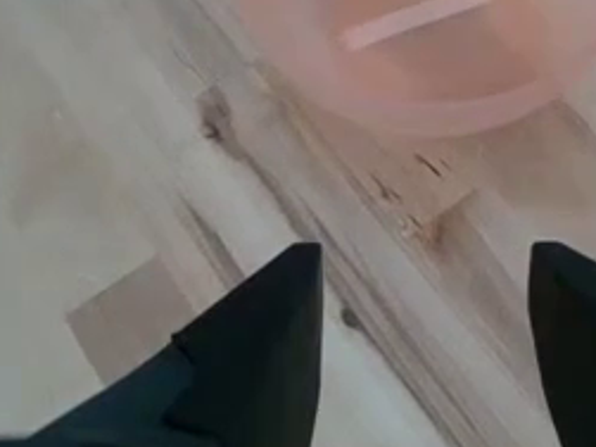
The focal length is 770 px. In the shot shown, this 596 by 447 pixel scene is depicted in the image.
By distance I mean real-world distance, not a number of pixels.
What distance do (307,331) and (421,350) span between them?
0.22 metres

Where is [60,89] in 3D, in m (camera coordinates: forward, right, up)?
(0.366, -0.110, 0.063)

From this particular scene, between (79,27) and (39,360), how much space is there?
16.1 centimetres

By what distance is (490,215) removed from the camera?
0.32m

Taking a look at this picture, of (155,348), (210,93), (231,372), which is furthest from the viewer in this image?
(210,93)

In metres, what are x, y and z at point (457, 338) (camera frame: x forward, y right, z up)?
(0.300, 0.062, -0.044)

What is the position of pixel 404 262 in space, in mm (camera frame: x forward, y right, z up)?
(314, 44, -15)

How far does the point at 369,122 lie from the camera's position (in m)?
0.33

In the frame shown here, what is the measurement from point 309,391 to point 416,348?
21.4cm

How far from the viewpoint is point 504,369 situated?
0.965ft

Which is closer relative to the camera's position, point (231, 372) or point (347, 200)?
point (231, 372)

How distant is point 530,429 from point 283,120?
16.4 centimetres

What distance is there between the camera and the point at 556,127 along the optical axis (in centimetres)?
32.6

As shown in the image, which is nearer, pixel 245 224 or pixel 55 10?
pixel 245 224

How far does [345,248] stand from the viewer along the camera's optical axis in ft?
1.05

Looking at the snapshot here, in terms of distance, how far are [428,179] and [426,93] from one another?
0.04 m

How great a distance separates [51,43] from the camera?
1.237 feet

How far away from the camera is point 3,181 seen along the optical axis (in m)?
0.35

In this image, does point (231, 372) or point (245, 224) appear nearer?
point (231, 372)

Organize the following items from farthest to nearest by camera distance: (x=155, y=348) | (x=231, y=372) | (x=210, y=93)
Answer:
1. (x=210, y=93)
2. (x=155, y=348)
3. (x=231, y=372)

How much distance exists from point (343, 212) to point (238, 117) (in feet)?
0.22

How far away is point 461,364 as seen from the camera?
297mm

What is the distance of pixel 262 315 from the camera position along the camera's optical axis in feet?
0.27
